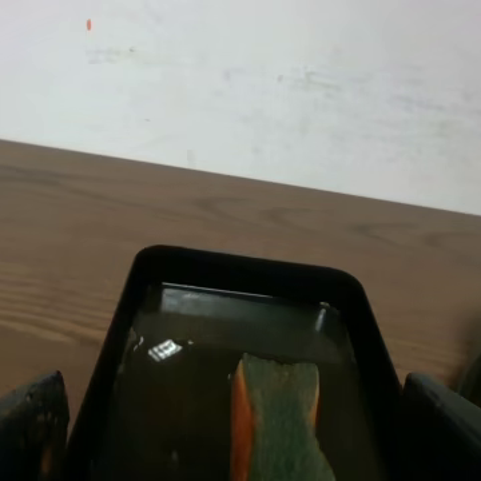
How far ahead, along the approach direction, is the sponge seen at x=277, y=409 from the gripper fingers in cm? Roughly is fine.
About 11 cm
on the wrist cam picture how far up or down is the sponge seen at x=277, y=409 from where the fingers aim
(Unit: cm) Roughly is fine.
Down 13 cm
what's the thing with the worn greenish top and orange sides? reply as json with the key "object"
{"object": "sponge"}
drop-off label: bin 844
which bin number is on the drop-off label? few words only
bin 844
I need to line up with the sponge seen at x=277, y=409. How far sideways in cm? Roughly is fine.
Right 3 cm
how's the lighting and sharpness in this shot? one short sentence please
it's fairly dim and a bit soft, with the container especially dark.
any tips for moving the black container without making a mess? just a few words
keep it level, move slowly
